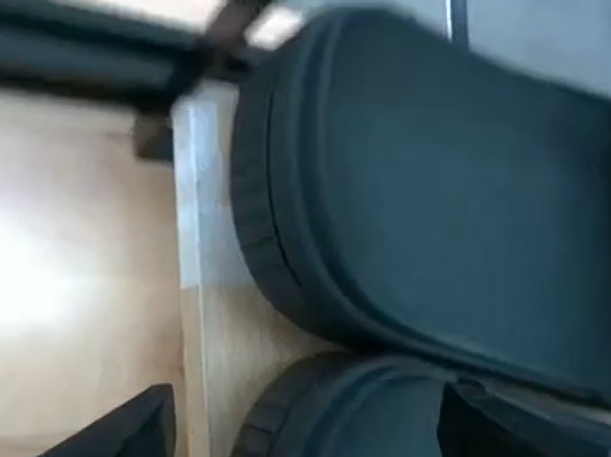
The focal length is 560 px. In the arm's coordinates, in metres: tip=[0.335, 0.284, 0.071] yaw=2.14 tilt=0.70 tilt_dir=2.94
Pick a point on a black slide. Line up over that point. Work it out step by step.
Black slide: at (497, 223)
Spot straight below the gripper: (304, 406)
Offset right in the image ≈ 0.047 m
Offset up in the image ≈ 0.041 m
Image right, in the arm's axes = (cos(yaw), sin(yaw)) = (cos(2.14), sin(2.14)) = (-0.539, 0.842)
Image up, in the arm's axes = (-sin(yaw), cos(yaw)) = (-0.842, -0.539)
Move = offset right * image right + offset up * image up = 0.047 * (-0.539, 0.842) + 0.041 * (-0.842, -0.539) = (-0.060, 0.017) m
New position = tip + move = (0.335, 0.284) + (-0.060, 0.017) = (0.275, 0.301) m
Distance to move = sqrt((-0.060)^2 + 0.017^2) = 0.062 m
Lined up before moving (within 0.02 m)? 0.062 >= 0.02, so no
